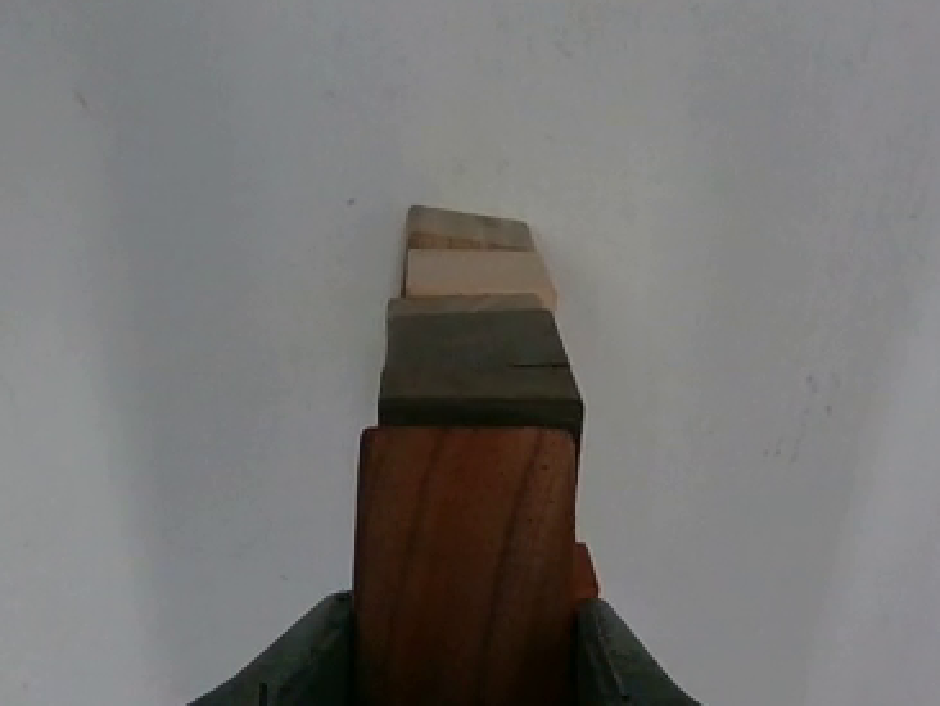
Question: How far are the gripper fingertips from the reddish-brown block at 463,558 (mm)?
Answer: 15 millimetres

